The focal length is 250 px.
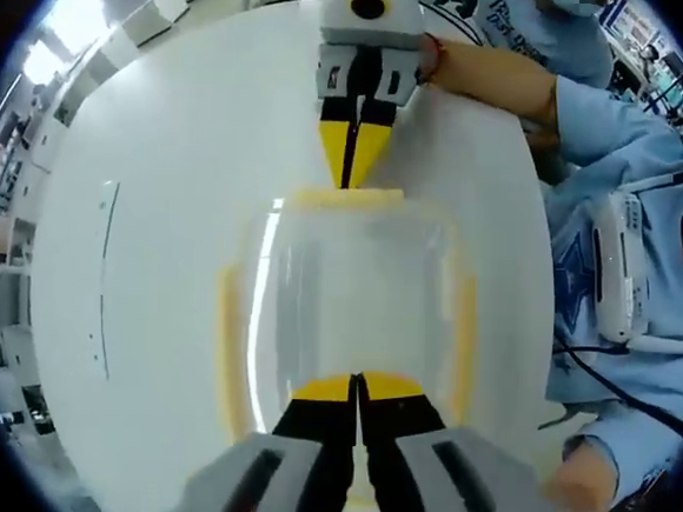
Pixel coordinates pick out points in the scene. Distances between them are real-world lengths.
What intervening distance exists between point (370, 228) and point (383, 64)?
0.139 metres

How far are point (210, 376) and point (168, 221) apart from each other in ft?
0.563

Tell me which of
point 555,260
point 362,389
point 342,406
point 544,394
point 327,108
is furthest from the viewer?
point 555,260

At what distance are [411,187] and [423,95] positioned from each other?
0.130 m

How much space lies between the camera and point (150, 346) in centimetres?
20.8

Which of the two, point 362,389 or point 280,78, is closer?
point 362,389

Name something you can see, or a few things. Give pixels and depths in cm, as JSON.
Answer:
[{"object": "counter", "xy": [158, 211], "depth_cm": 23.5}, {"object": "storage box", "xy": [358, 293], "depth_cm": 20.5}]

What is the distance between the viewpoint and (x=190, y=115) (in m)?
0.258

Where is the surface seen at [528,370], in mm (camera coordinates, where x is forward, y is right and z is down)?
(179, 188, 117)

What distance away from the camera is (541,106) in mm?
190

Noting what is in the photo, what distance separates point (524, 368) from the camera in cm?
18.0

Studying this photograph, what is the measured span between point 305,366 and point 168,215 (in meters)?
0.220

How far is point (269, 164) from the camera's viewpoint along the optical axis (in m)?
0.232

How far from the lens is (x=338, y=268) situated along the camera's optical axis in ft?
0.688

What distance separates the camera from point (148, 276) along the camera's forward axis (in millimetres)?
222

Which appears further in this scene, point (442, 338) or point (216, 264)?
point (216, 264)

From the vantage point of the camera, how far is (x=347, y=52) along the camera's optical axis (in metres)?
0.147

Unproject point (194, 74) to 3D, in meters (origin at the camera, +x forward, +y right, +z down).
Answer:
(0.279, -0.251, -0.303)
